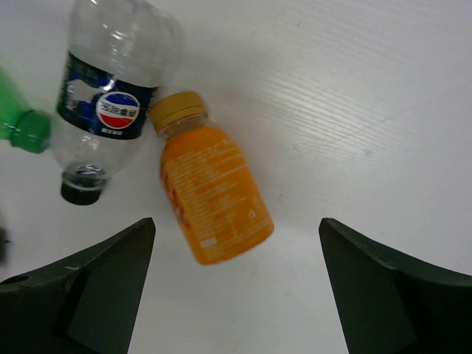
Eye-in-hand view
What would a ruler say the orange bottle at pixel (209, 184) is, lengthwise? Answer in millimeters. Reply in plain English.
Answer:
I'd say 117 mm.
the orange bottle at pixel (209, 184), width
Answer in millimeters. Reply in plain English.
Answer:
I'd put it at 59 mm.
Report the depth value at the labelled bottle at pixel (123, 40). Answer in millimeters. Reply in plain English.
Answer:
Looks like 168 mm.
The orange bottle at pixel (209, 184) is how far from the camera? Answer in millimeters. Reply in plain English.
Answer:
Looks like 187 mm.
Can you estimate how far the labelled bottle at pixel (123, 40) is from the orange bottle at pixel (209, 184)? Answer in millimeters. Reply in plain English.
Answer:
Best guess: 99 mm.
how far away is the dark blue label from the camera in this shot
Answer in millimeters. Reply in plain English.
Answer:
Depth: 182 mm.
